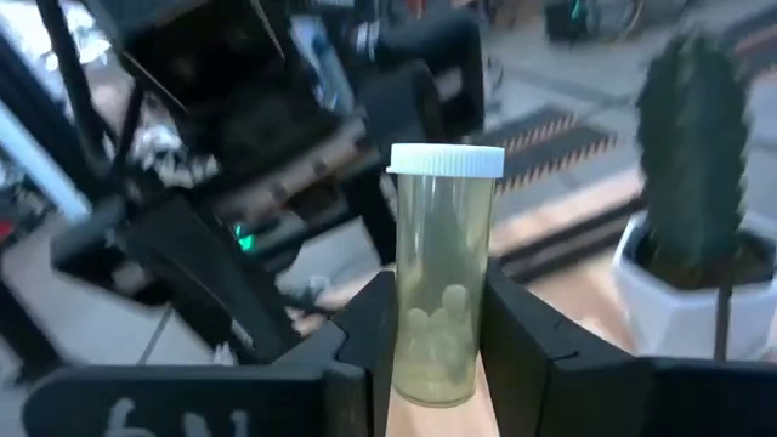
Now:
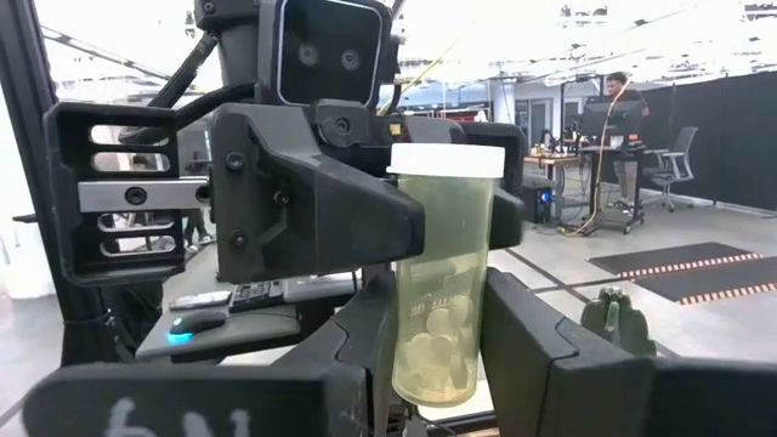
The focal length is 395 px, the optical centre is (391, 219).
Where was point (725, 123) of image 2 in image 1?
out of view
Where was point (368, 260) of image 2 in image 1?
moved
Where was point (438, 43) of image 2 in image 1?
out of view
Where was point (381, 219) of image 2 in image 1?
moved
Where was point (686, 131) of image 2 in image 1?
out of view
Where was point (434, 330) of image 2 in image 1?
moved
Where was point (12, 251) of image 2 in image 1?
hidden
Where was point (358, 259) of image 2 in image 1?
moved
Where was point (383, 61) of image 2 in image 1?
moved
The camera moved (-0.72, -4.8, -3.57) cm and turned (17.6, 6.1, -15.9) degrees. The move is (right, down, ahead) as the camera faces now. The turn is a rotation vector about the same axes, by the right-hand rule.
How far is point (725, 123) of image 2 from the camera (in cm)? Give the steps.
Match in image 1: out of view, so can't triangulate
Depth by eye ≈ 455.0 cm
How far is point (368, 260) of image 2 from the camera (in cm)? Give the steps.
Match in image 1: it moved, so can't triangulate
Depth by eye ≈ 10.4 cm
